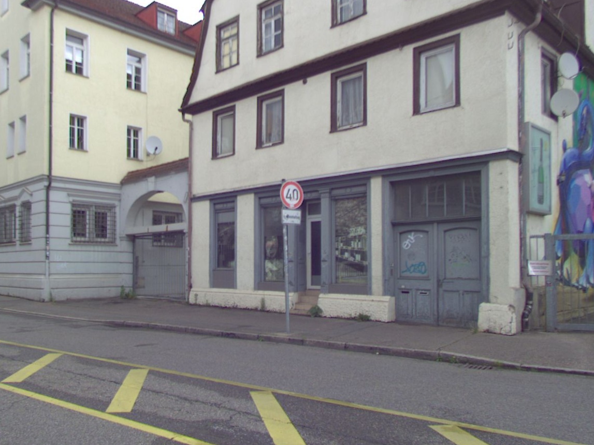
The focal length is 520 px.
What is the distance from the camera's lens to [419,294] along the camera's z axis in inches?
497

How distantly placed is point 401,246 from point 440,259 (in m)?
1.01

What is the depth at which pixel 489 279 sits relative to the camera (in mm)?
11453

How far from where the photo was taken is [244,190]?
15.7 meters

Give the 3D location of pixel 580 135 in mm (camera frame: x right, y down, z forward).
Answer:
(7322, -2175, 15089)

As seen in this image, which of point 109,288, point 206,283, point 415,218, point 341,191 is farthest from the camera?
point 109,288

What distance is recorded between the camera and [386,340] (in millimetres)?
10032

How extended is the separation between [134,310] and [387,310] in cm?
785

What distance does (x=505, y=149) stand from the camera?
1139 cm

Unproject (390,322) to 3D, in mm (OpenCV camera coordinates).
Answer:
(2152, 2294, 12509)

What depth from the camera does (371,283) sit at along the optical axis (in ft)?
43.0

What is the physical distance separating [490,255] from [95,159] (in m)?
14.6

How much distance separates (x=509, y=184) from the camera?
11.3 metres

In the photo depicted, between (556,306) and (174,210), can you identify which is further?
(174,210)

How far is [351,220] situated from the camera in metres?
13.9

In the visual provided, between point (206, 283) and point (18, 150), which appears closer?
point (206, 283)

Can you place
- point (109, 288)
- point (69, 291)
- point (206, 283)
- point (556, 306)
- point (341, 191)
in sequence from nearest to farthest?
1. point (556, 306)
2. point (341, 191)
3. point (206, 283)
4. point (69, 291)
5. point (109, 288)

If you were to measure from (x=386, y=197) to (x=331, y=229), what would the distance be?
5.77 ft

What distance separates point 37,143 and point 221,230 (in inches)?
310

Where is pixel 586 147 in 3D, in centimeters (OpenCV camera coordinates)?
(768, -192, 1547)

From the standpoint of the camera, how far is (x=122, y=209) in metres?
20.2

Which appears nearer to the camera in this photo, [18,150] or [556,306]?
[556,306]

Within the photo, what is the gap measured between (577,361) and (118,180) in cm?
1665
